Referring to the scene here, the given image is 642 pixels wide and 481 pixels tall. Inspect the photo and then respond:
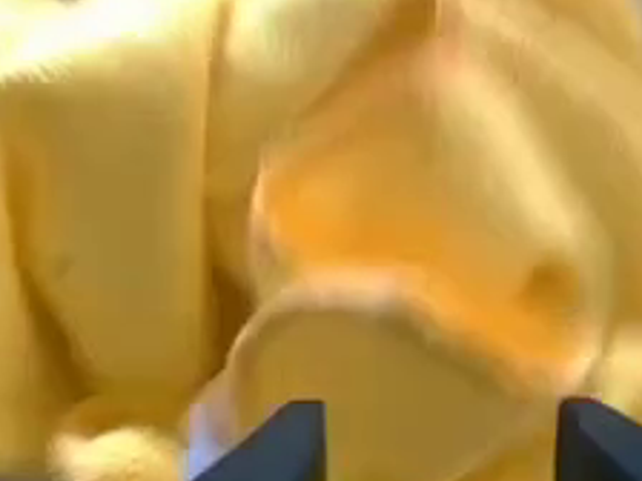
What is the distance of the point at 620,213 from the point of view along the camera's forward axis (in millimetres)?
168

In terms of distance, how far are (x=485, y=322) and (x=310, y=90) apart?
49mm

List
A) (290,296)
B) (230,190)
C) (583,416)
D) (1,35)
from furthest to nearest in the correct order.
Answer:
1. (1,35)
2. (230,190)
3. (290,296)
4. (583,416)

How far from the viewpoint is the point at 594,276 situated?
0.16 m

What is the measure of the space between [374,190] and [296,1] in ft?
0.12

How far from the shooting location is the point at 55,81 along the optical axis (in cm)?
16.8

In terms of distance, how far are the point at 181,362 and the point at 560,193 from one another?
7.7 centimetres

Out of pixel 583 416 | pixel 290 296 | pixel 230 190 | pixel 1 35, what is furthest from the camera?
pixel 1 35

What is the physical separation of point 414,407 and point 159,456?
0.05 metres

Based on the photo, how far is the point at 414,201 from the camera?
15.4 centimetres

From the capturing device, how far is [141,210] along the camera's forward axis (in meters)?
0.17

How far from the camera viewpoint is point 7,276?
0.18 meters

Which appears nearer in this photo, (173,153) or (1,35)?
(173,153)

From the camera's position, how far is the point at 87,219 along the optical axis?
0.17 metres

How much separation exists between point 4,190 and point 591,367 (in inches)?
4.35

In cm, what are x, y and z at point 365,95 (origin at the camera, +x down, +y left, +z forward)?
(-2.4, -0.8, 15.6)

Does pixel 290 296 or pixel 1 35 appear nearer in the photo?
pixel 290 296

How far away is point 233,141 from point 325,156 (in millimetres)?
21

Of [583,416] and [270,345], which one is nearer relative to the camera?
[583,416]

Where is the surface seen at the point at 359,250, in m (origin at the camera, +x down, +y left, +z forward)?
(0.002, -0.007, 0.155)

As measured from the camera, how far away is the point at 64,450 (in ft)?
0.59

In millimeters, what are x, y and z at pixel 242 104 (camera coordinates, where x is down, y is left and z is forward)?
(-24, 14, 166)

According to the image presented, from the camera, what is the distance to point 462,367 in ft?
0.48
